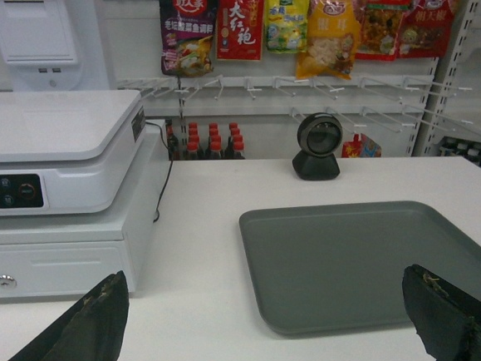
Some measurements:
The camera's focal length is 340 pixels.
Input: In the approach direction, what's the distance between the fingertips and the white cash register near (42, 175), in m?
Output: 0.233 m
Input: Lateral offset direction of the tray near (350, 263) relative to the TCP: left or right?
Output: Right
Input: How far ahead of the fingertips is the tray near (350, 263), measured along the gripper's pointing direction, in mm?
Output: 297 mm
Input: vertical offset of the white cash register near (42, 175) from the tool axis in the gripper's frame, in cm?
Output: 7.6 cm down
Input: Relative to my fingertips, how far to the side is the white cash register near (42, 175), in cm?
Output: 20.0 cm left
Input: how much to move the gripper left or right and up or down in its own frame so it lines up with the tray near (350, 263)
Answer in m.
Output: 0.159 m right, 0.245 m down
